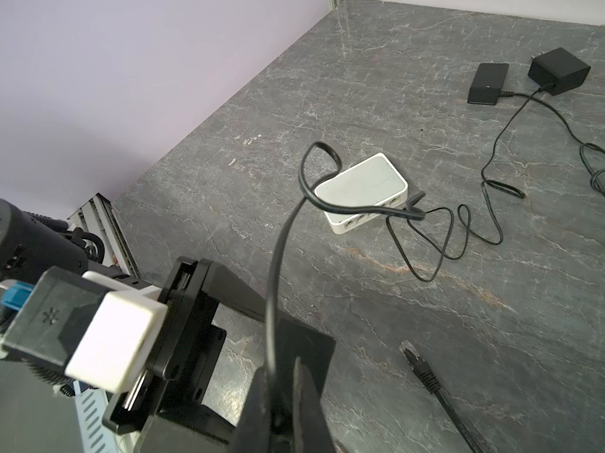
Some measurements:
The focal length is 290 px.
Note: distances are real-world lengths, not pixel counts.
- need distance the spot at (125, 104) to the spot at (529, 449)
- 71.2 cm
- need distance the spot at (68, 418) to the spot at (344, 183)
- 46.0 cm
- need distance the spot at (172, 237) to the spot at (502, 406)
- 44.9 cm
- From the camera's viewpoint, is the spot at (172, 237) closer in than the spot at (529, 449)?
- no
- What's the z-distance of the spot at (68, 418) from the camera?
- 35.3 cm
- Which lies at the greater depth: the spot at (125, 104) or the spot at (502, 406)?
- the spot at (125, 104)
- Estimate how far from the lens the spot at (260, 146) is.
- 51.2 cm
